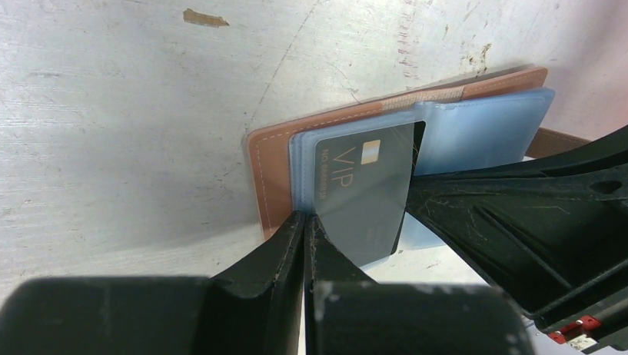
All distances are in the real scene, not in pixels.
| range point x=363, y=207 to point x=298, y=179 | 4.0 cm |
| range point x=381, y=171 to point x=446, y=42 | 6.2 cm |
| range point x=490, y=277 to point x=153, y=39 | 16.6 cm |
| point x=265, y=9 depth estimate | 10.1 cm |
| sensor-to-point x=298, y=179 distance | 14.1 cm |
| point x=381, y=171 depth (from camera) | 15.4 cm |
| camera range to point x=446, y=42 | 14.1 cm |
